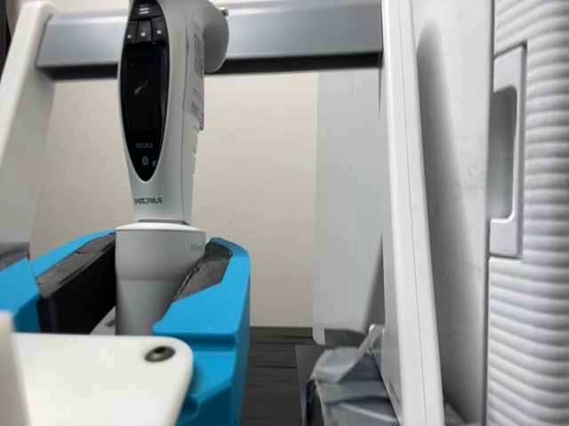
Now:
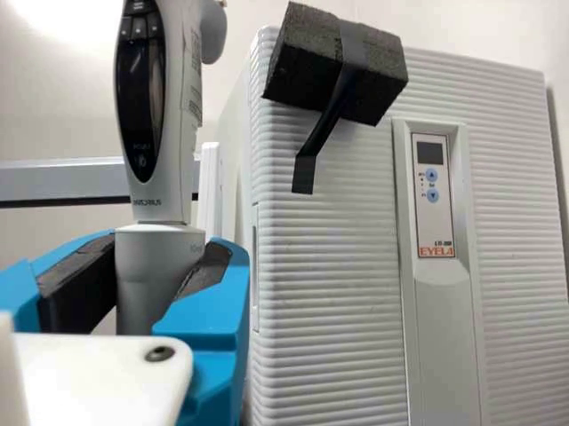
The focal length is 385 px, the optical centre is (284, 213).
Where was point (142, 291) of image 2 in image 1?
moved
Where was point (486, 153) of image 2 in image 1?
out of view
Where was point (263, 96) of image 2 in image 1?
out of view
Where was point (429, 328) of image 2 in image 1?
out of view
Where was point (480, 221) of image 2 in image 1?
out of view
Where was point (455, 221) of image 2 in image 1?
out of view
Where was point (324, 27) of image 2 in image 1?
out of view
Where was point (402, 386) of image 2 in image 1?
out of view
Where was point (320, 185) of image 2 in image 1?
out of view
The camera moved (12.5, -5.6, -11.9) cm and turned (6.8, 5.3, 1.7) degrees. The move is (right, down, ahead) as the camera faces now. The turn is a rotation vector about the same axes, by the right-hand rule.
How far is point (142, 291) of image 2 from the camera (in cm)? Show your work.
Same point in image 1: it moved, so can't triangulate
Depth by eye ≈ 11.2 cm
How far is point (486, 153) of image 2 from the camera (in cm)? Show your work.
Same point in image 1: out of view, so can't triangulate
Depth by eye ≈ 39.9 cm
